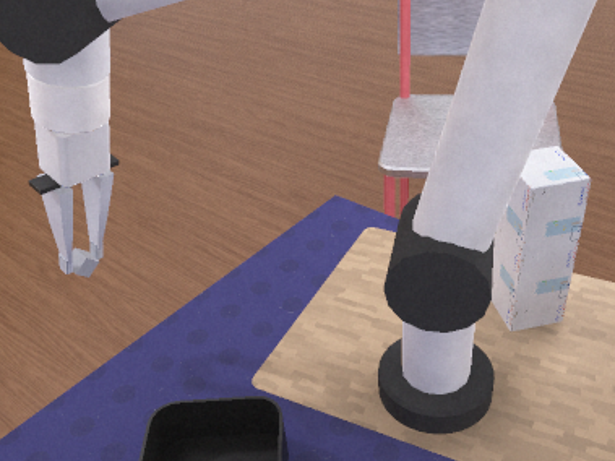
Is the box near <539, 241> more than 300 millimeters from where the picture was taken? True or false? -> true
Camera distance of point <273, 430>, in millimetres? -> around 683 millimeters
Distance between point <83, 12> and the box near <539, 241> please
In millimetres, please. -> around 489 millimeters
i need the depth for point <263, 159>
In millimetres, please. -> around 2664 millimeters
